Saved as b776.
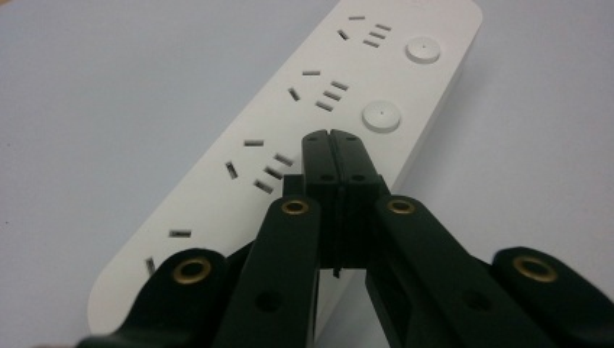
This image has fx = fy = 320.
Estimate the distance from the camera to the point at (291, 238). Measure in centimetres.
6.6 centimeters
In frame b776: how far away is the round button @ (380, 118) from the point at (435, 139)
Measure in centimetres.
4.9 centimeters
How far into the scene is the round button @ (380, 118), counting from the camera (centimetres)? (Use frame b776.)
12.1 centimeters
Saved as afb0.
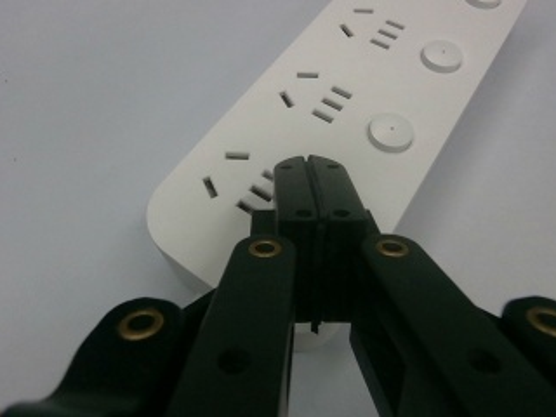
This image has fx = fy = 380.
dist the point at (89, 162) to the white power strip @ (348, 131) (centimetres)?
11.1 centimeters
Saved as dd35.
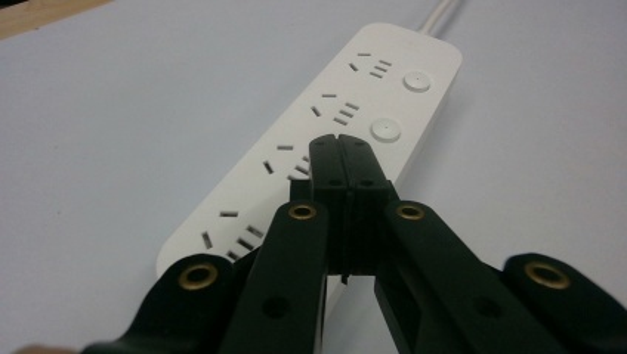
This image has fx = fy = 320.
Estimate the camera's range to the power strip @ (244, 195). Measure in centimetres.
14.2 centimeters
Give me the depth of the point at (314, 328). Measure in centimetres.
4.9 centimeters
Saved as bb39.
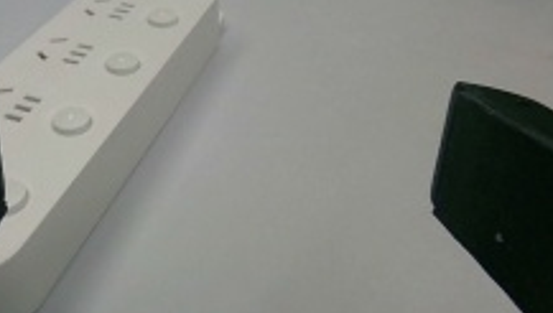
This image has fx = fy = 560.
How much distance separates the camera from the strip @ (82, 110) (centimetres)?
20.1 centimeters
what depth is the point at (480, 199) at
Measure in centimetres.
9.9 centimeters
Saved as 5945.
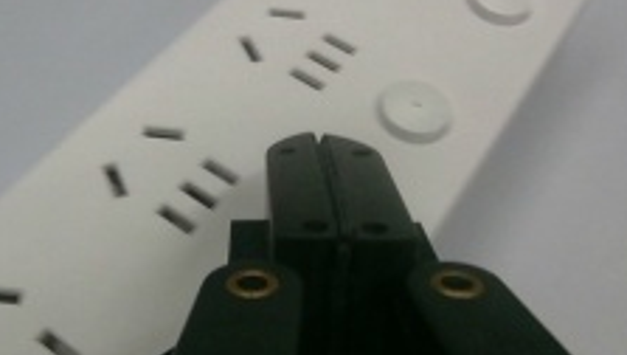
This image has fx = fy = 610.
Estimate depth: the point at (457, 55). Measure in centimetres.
13.8 centimeters
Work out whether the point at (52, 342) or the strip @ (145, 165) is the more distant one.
the strip @ (145, 165)
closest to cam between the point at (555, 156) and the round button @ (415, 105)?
the round button @ (415, 105)
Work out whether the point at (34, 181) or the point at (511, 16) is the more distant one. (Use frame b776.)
the point at (511, 16)
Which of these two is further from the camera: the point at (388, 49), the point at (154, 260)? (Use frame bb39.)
the point at (388, 49)
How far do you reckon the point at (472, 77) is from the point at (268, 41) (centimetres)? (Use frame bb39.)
10.6 centimeters
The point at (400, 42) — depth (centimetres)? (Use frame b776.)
14.2 centimeters
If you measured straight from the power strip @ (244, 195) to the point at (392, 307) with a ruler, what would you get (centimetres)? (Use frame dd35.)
8.6 centimeters
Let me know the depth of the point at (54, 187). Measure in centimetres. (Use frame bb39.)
17.3 centimeters
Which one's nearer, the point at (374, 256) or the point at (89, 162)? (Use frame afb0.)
the point at (374, 256)
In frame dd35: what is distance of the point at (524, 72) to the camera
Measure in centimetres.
23.3 centimeters
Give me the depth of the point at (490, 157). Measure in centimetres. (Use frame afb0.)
15.7 centimeters
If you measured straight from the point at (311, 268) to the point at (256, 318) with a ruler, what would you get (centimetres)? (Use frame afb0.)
2.8 centimeters
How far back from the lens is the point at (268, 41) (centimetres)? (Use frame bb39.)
31.3 centimeters
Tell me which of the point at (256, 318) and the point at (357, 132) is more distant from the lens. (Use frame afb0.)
the point at (357, 132)
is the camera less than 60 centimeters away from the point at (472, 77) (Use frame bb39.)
yes
